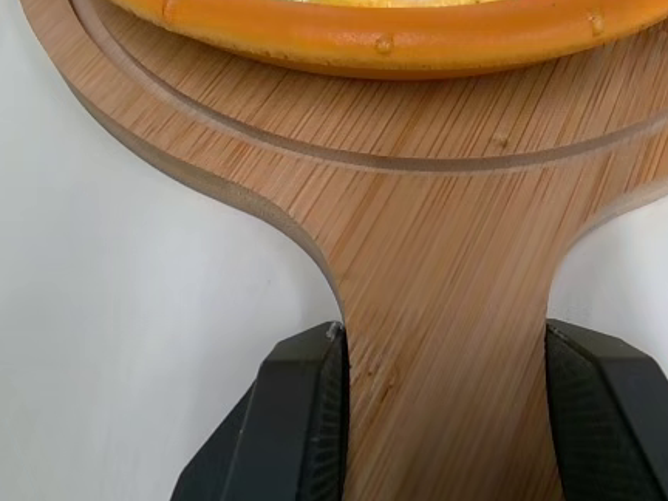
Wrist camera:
dist pixel (190,198) to the round wooden peel seen at (441,173): 5.2 centimetres
dist pixel (218,259) to pixel (217,42): 4.0 centimetres
dist pixel (133,36) to pixel (480,320): 9.0 centimetres
dist pixel (135,62) to pixel (622,306): 10.6 centimetres
lens-to-pixel (217,42) distance: 10.8 centimetres
